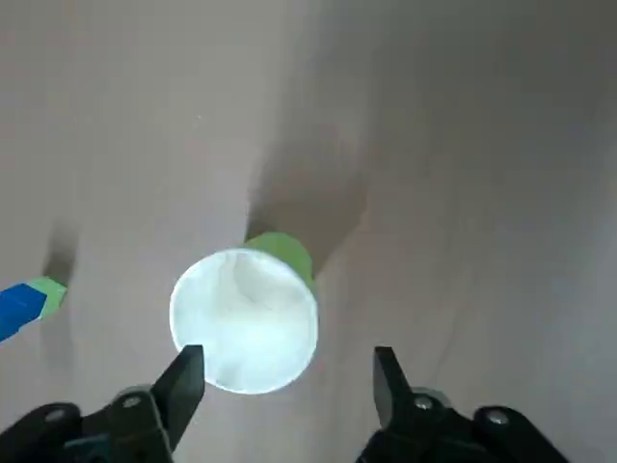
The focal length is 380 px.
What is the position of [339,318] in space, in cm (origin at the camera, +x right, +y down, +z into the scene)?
(2.1, 5.8, 26.7)

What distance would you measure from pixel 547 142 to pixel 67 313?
35.7 cm

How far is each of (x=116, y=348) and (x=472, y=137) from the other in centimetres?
29.7

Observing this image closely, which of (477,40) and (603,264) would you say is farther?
(603,264)

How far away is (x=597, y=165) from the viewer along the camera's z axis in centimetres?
23.1

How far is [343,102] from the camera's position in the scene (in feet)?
0.774

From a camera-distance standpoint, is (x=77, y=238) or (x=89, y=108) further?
(x=77, y=238)

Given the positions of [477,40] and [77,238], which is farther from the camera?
[77,238]

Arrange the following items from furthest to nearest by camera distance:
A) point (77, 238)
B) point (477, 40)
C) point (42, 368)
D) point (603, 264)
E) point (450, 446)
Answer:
point (42, 368)
point (77, 238)
point (603, 264)
point (477, 40)
point (450, 446)

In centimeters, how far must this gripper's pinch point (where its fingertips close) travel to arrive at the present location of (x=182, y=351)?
4.4

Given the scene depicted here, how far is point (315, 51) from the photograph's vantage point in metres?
0.231

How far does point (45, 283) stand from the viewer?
27.3 centimetres

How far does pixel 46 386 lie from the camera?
0.299 meters

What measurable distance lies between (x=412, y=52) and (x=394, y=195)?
3.44 inches

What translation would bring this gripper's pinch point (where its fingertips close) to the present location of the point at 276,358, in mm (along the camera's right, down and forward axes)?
(-8, 6, 18)

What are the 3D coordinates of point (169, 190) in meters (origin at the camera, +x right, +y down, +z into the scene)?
(-0.097, -0.032, 0.257)

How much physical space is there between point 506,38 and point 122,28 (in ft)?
0.781

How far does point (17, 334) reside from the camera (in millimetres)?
291

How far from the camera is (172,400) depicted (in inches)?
4.45

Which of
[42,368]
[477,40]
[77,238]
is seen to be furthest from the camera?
[42,368]

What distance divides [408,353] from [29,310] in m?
0.260

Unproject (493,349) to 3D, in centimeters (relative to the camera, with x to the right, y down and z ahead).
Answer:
(12.9, 8.0, 26.2)

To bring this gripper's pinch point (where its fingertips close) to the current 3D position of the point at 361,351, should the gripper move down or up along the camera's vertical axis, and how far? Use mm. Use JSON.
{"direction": "down", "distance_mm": 32}

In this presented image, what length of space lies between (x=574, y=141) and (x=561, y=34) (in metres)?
0.063

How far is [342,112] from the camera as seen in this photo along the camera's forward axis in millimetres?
237

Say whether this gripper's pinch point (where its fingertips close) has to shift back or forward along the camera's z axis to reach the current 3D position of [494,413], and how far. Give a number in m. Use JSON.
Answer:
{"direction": "back", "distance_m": 0.060}

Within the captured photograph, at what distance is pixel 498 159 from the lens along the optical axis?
235mm
